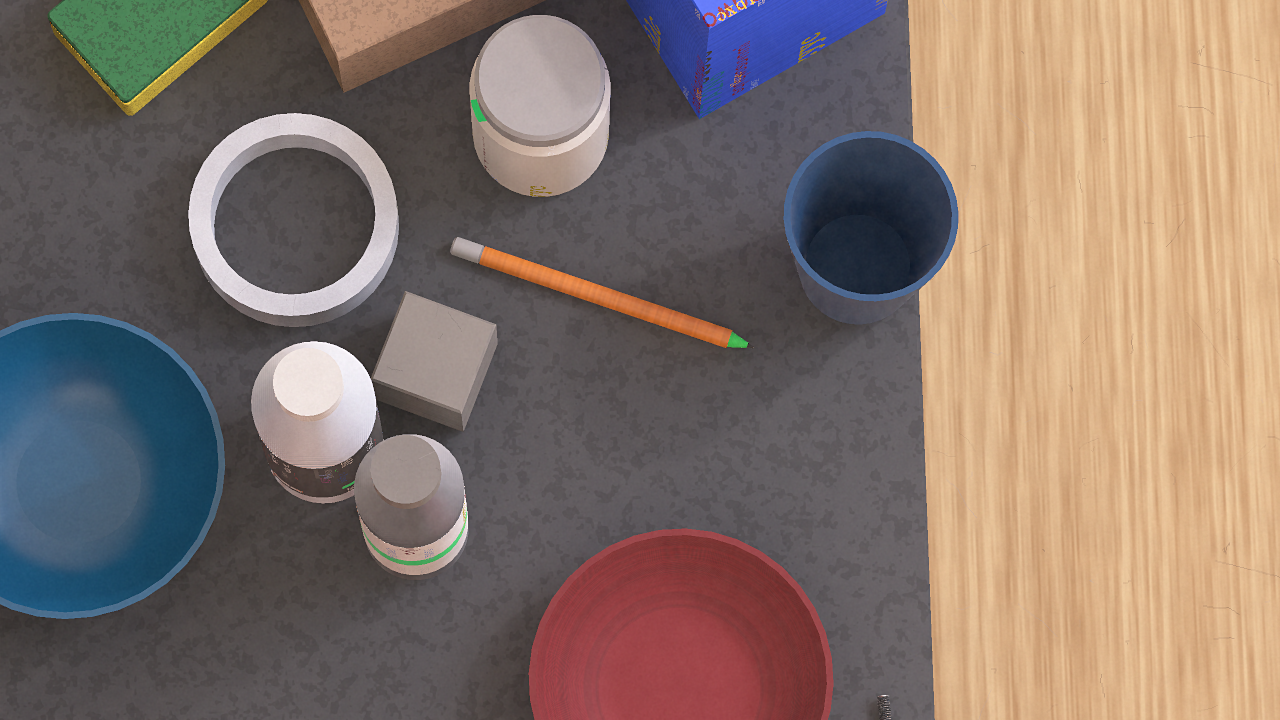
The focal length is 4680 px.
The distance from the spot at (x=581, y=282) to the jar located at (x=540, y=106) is 0.1 meters.
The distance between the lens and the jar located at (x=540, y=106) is 2.1 meters.
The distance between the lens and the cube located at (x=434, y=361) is 2.1 meters.
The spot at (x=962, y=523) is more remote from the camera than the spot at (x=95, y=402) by 0.7 meters.
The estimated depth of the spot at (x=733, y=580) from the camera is 2.1 meters.
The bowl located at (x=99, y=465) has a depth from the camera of 2.2 meters.
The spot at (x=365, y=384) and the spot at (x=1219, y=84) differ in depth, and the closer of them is the spot at (x=365, y=384).
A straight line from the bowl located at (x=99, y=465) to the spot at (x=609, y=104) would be 0.3 meters long.
